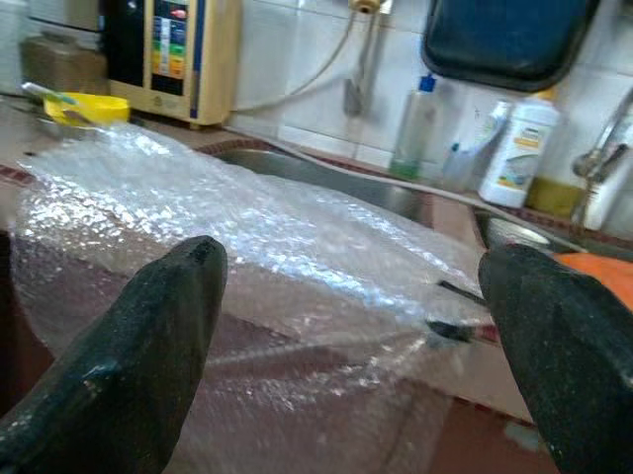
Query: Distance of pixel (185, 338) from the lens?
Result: Estimated at 7.4 cm.
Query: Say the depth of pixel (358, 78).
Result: Approximately 81.3 cm.
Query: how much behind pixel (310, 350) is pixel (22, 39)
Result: 33.1 cm farther.
